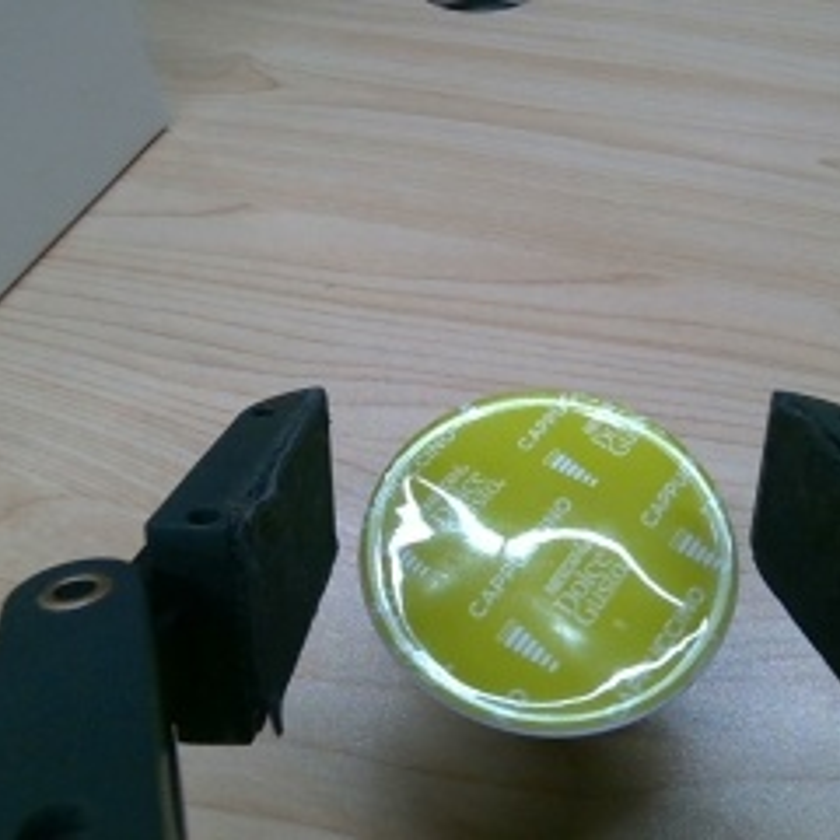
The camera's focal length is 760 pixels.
Not the length, the width: how wide is the round yellow foil-lidded coffee capsule? Answer in inches. Just the number.
Answer: 1.7
If I'm looking through this camera, how far away is the round yellow foil-lidded coffee capsule? Answer in inches. Just the number.
Answer: 3.6
